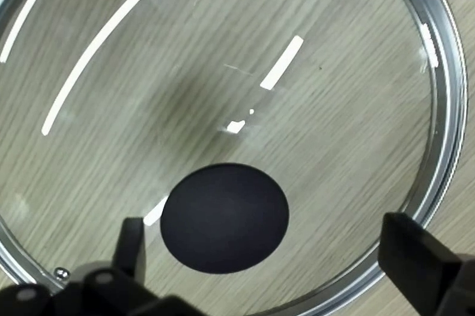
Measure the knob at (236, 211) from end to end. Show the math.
Real span: about 5.7 cm
Opposite edges: (166, 247), (282, 189)
Span in pixels = sqrt((282 - 166)^2 + (247 - 189)^2) = 130 px
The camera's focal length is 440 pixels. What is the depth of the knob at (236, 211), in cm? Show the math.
Distance = focal length * real span / span in pixels = 440 * 5.7 / 130 = 19.3 cm
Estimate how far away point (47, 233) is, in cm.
27.9
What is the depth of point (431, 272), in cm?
13.0
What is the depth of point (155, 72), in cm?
23.3
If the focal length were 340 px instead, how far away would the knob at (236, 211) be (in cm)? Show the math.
Distance = focal length * real span / span in pixels = 340 * 5.7 / 130 = 14.9 cm
